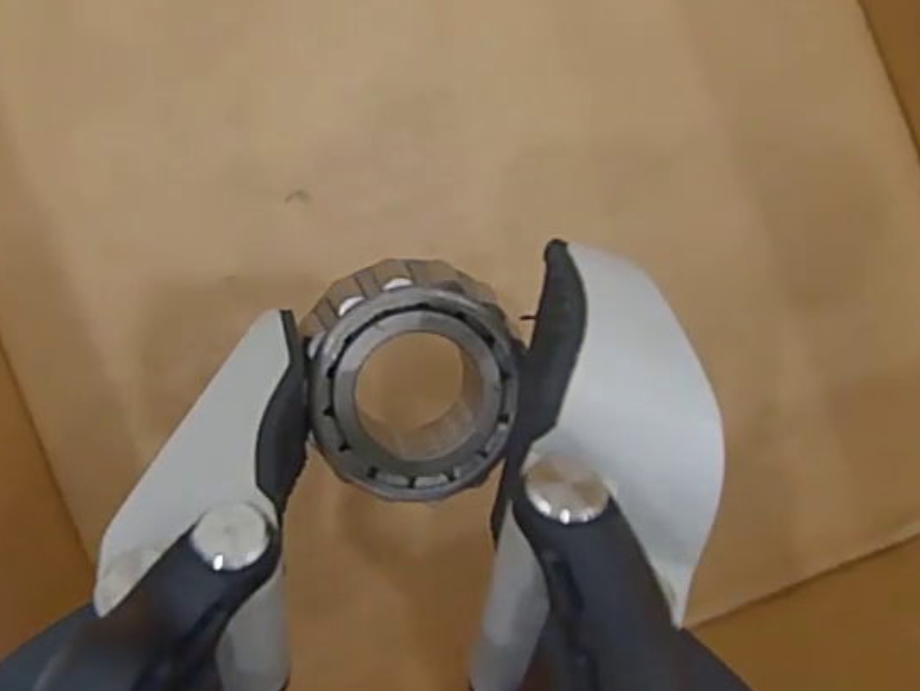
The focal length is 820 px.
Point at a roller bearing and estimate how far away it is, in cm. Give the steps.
Location: (399, 304)
Edge pixels: (406, 260), (424, 502)
Span in pixels = sqrt((424 - 406)**2 + (502 - 260)**2) = 243 px
Real span ~ 3.7 cm
Distance = focal length * real span / span in pixels = 820 * 3.7 / 243 = 12.5 cm
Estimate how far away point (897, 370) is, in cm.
16.8
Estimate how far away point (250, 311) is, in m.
0.178
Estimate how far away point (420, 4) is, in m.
0.172
